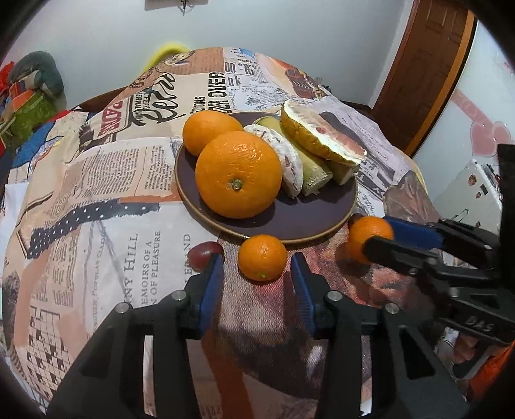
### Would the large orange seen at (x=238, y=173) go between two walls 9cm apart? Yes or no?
yes

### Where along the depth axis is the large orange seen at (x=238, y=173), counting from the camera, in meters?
0.129m

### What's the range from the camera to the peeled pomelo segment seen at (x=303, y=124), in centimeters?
16.9cm

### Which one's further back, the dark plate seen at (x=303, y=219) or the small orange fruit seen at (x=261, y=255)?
the dark plate

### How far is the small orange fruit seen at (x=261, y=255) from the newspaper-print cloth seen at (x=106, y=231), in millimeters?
133mm

